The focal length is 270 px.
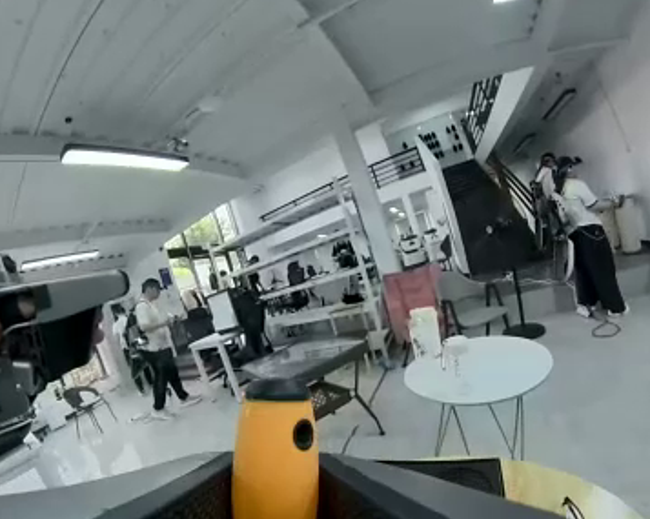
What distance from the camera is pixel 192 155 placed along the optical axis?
3076mm

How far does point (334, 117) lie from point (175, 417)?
408.1 cm

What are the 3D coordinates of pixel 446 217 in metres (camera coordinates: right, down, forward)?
(2.115, -0.766, 4.836)

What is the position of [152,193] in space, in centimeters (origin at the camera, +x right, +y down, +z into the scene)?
(-237.5, -102.5, 347.8)

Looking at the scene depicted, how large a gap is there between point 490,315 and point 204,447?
8.571 feet

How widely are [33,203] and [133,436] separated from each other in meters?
2.98

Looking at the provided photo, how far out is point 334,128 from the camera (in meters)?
3.35

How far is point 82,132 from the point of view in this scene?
180.1cm

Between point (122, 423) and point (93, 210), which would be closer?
point (122, 423)

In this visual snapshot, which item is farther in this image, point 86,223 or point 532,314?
point 86,223

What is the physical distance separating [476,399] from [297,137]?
3.57 m

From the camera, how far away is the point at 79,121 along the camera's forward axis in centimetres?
167.7

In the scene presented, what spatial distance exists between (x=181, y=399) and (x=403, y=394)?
290.5 cm

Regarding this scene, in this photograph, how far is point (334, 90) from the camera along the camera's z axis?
288.9 cm

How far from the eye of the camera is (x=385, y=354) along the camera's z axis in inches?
107.00

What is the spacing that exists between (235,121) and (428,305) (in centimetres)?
280.8

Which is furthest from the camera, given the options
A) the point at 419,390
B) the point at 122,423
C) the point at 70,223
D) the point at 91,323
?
the point at 70,223

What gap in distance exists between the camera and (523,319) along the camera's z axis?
8.071 feet

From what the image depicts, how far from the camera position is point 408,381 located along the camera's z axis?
2.927 feet

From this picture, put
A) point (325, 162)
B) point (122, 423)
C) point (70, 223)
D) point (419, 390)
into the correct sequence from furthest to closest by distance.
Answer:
point (325, 162) → point (70, 223) → point (122, 423) → point (419, 390)

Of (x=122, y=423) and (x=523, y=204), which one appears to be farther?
(x=523, y=204)

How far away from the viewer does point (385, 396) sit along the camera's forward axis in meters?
2.06

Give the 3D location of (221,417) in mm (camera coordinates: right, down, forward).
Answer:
(-1035, 1597, 2360)
